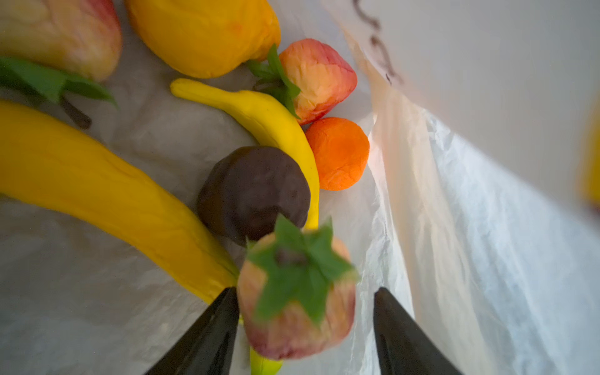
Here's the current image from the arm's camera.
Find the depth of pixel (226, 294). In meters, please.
Roughly 0.086 m.
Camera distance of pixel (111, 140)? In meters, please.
Roughly 0.103 m.
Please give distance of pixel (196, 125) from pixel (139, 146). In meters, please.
Roughly 0.032 m.
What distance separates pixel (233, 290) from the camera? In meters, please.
Roughly 0.090 m.
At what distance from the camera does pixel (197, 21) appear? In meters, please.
Roughly 0.087 m.
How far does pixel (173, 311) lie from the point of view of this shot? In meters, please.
Roughly 0.118 m.
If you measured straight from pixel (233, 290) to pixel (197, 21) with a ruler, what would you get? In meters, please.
Roughly 0.107 m.
